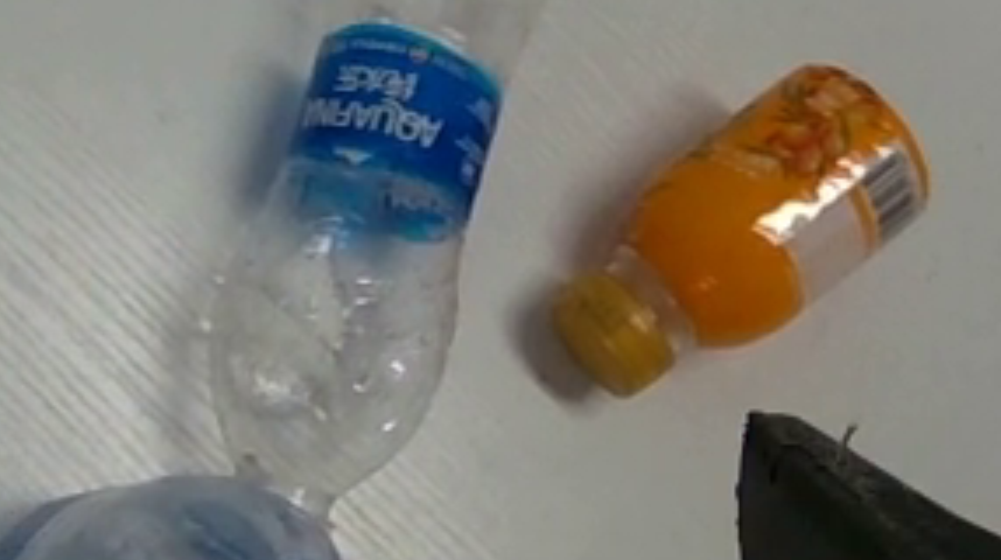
which direction does the bottle seen at <813, 180> need to be dragged to reach the blue label seen at <400, 110>, right or left?
A. right
B. left
Answer:
B.
For grasp planning: is the width of the blue label seen at <400, 110> less than 0.081 m?
A. Yes
B. No
Answer:
A.
Is the width of the bottle seen at <813, 180> too great for fingers that open to 0.02 m?
A. Yes
B. No
Answer:
A.
